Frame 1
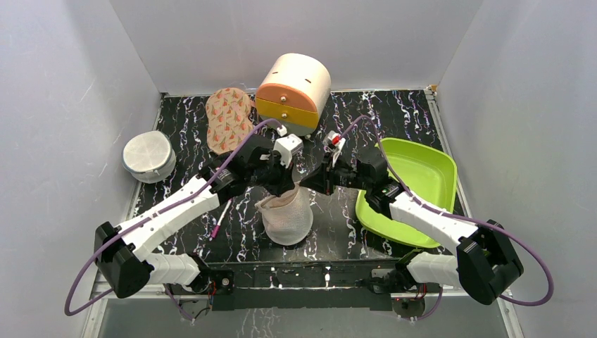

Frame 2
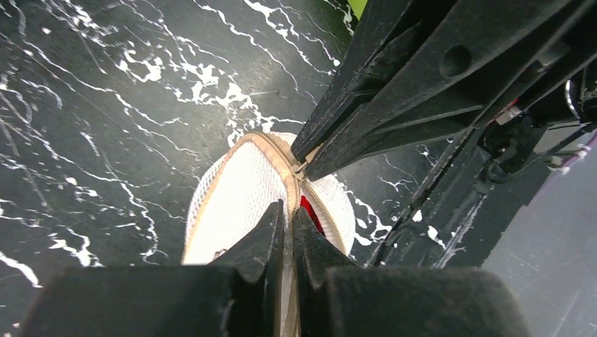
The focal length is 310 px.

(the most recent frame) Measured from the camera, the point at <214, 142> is 32.2 cm away.
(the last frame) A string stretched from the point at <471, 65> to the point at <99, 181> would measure 32.5 cm.
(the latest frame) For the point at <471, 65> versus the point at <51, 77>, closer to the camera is the point at <471, 65>.
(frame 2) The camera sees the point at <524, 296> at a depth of 40.7 cm.
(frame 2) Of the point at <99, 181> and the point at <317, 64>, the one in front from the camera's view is the point at <99, 181>.
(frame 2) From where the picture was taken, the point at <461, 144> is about 38.7 cm away.
